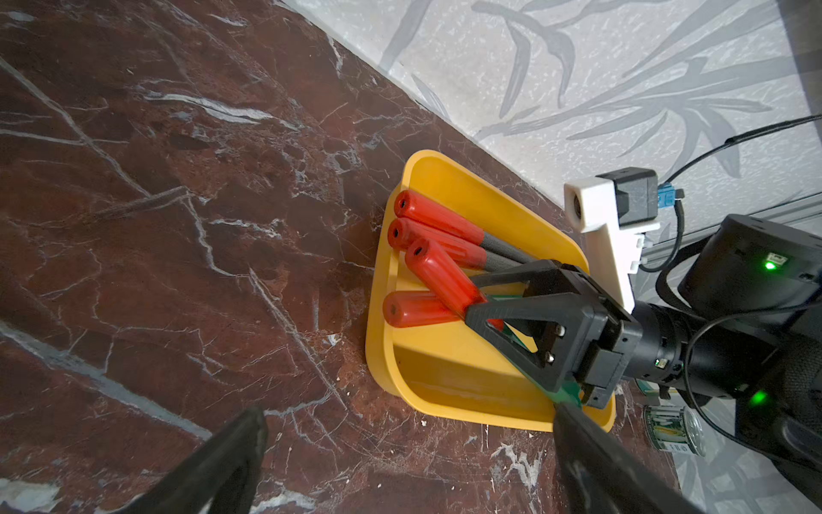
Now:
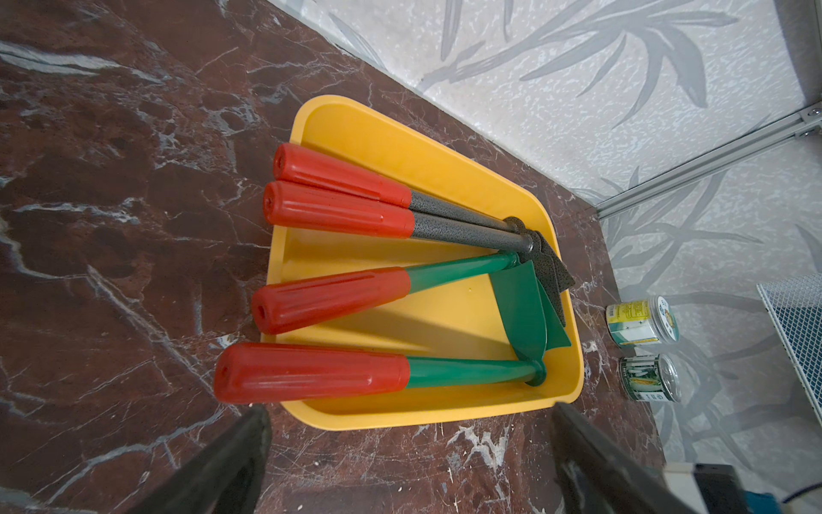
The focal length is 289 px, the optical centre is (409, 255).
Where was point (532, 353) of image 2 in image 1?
[569, 385]
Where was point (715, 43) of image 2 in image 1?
[749, 125]
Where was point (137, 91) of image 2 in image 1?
[283, 136]
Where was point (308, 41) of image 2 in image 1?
[396, 97]
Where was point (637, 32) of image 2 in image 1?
[678, 111]
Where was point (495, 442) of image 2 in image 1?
[530, 463]
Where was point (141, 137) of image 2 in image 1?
[284, 172]
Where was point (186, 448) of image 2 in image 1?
[305, 419]
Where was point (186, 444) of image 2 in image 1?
[305, 417]
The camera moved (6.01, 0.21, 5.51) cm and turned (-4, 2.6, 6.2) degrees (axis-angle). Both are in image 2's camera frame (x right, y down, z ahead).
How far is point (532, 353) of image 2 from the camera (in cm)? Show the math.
Match in image 1: (569, 385)
Lens distortion: small, but non-square pixels can throw off triangulation
Depth by eye ~ 36.1 cm
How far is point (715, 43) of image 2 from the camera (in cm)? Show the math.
Match in image 1: (749, 125)
Lens distortion: small, but non-square pixels can throw off triangulation
Depth by eye ~ 42.9 cm
